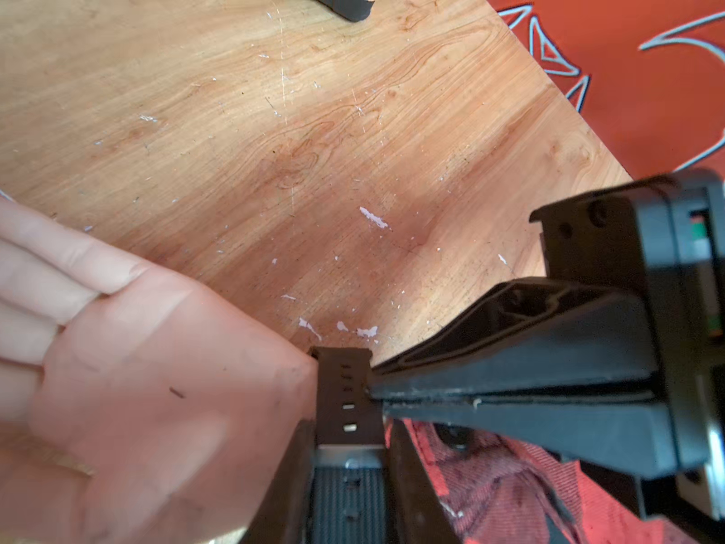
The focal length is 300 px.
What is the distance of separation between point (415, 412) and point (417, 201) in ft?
0.710

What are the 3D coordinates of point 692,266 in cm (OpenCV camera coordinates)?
(9.0, -0.2, 8.7)

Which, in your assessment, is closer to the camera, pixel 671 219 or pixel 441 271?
pixel 671 219

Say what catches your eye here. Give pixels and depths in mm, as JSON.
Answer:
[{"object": "watch", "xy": [348, 405], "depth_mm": 93}]

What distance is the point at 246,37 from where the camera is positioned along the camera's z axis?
0.255 meters

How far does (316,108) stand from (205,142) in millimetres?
100

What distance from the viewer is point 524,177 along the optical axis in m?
0.354

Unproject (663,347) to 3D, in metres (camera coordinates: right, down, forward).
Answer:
(0.083, 0.020, 0.088)

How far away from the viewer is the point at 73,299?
0.394ft

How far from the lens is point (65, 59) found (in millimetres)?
195

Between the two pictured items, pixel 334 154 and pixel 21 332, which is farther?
pixel 334 154

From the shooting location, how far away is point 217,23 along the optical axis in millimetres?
247

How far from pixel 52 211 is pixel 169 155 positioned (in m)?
0.074

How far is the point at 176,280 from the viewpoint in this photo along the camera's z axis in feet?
0.422

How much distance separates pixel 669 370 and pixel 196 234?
0.762 feet

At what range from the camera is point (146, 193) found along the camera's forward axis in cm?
19.5

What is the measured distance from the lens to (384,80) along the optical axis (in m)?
0.307
